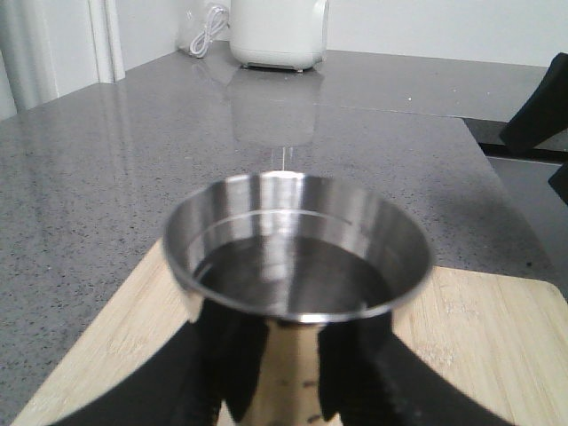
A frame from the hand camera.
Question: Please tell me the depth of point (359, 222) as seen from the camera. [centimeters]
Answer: 9.7 centimeters

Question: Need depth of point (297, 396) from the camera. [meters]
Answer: 0.075 meters

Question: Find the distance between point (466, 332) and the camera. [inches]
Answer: 9.9 inches

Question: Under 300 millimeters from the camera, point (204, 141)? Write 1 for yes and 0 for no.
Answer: 0

